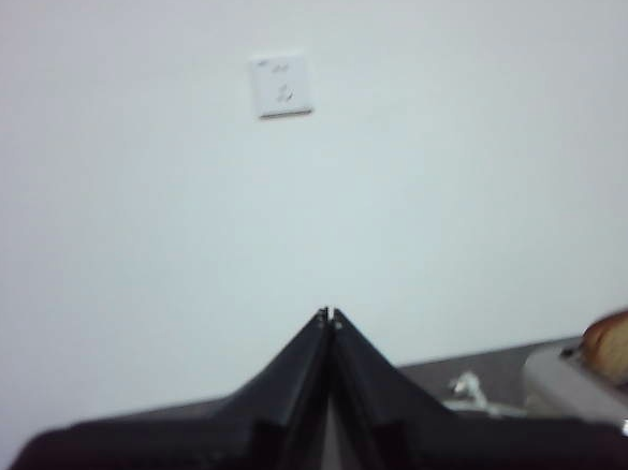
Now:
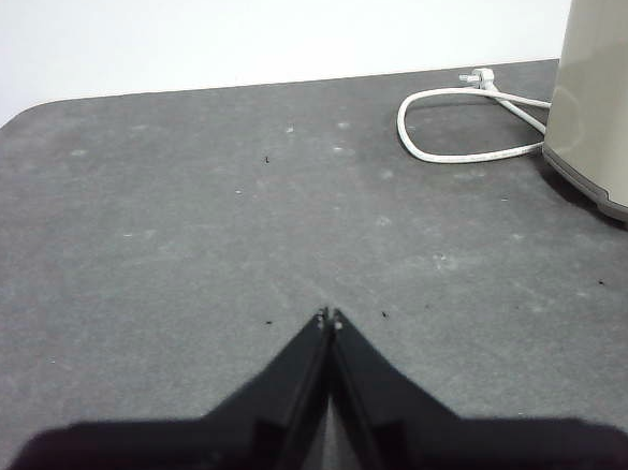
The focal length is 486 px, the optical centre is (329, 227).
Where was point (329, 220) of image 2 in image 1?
out of view
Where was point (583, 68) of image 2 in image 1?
hidden
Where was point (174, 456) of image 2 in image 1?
on the gripper
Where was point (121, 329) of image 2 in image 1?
out of view
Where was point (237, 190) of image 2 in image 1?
out of view
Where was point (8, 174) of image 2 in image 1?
out of view
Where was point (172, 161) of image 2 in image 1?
out of view
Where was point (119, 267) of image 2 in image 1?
out of view
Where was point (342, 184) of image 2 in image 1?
out of view
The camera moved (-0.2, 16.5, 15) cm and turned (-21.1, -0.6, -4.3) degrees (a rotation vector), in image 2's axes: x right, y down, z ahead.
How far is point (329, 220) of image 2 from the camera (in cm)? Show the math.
Same point in image 1: out of view, so can't triangulate
Estimated depth ≈ 40.3 cm
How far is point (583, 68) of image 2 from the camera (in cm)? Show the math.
Same point in image 1: hidden, so can't triangulate
Estimated depth ≈ 36.8 cm
